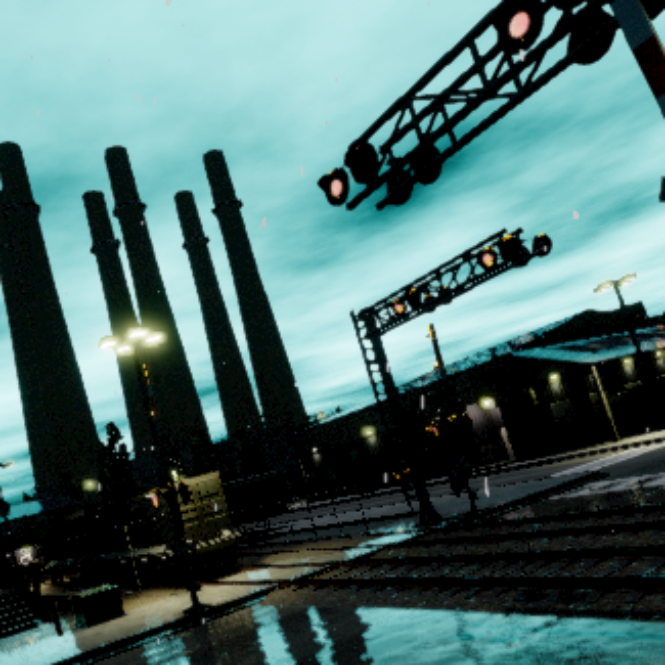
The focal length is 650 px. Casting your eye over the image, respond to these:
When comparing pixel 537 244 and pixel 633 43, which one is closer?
pixel 633 43

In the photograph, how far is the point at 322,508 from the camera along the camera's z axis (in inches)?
2398

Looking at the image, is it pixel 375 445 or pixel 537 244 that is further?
pixel 375 445

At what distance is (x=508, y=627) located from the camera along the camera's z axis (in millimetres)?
11164

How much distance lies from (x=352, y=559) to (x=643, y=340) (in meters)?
42.1

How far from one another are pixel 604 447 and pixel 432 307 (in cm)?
2501

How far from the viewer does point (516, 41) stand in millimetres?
9807

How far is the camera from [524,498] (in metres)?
27.2

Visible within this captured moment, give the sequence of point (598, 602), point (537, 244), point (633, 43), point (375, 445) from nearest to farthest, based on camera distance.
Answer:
point (633, 43) < point (598, 602) < point (537, 244) < point (375, 445)

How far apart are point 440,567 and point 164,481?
8251mm

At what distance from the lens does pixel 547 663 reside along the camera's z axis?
358 inches

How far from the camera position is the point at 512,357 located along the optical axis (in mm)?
51151

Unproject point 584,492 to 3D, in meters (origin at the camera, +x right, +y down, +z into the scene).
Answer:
(9.40, 6.34, 26.70)

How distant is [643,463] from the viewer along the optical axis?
3191cm

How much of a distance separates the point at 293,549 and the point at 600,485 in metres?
12.6

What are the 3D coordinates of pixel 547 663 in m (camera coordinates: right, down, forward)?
(2.85, 4.56, 9.10)

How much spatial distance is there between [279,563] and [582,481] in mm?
13629

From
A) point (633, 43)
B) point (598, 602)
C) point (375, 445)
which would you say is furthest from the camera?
point (375, 445)

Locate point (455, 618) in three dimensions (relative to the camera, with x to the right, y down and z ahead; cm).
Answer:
(222, 544, 1237)

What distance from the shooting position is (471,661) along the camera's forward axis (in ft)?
32.1

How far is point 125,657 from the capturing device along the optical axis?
15.2 metres

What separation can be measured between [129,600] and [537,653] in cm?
2071
